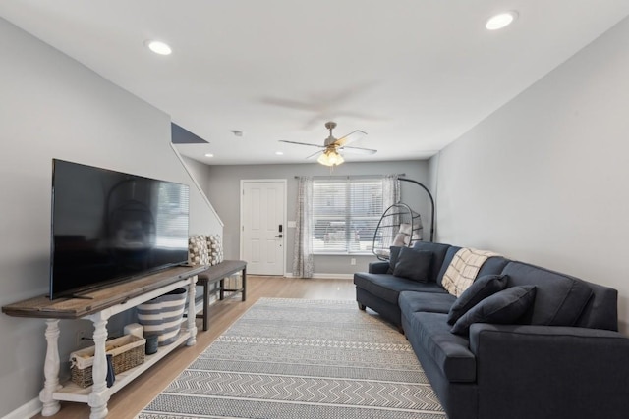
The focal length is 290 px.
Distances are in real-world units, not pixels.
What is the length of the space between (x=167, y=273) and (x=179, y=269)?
0.19 meters

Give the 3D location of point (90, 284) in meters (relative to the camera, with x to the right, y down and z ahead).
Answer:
(-1.54, 0.51, 2.00)

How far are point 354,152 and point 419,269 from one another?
2.24 m

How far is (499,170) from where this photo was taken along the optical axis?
312 cm

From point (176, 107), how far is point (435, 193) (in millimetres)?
4482

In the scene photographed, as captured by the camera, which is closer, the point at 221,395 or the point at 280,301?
the point at 221,395

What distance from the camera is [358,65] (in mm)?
2244

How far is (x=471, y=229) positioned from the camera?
3859 mm

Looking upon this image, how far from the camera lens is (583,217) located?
2.01 metres

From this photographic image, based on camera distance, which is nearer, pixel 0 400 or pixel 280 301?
pixel 0 400

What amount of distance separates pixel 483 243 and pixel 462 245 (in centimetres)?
65

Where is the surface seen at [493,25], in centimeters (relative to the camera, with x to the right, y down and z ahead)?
(109, -112, 176)

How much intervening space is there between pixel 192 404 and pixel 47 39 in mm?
2703

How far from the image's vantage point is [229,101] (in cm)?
293

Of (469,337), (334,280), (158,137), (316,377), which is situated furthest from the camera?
(334,280)

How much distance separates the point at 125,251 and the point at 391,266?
3.24 metres

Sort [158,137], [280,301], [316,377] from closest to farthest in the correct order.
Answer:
[316,377] → [158,137] → [280,301]

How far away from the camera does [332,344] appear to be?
2.96m

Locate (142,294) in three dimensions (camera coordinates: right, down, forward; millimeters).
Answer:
(-1322, 659, 2232)

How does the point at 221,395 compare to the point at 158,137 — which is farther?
the point at 158,137

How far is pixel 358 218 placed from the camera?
20.0 ft

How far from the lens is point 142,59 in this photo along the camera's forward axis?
7.17ft

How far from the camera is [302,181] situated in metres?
6.16
